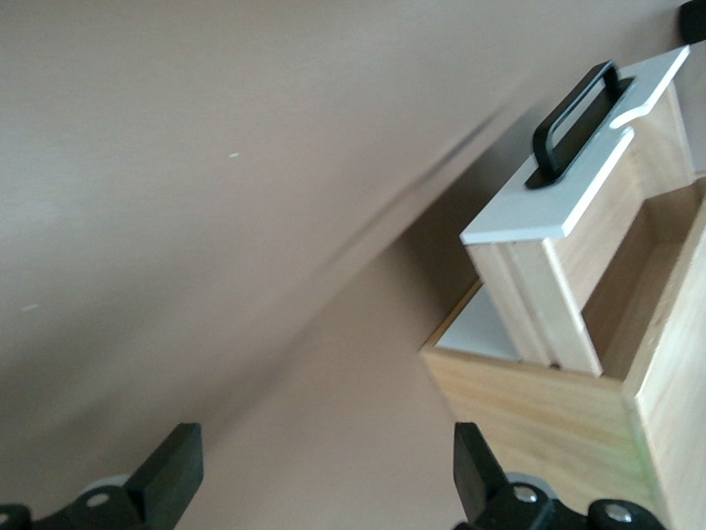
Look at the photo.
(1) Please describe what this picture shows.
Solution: The image shows a light wooden box-like structure with a white panel bearing a black handle, set against a plain beige surface, with two dark gripper fingers at the lower edge.
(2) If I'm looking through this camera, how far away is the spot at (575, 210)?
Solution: around 27.1 centimetres
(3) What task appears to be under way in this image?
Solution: Possibly opening or closing a wooden compartment
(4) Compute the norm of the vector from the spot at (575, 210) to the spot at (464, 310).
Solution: around 22.7 centimetres
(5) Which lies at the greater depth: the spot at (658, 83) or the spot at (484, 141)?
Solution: the spot at (484, 141)
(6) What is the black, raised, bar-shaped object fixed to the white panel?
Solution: A black handle
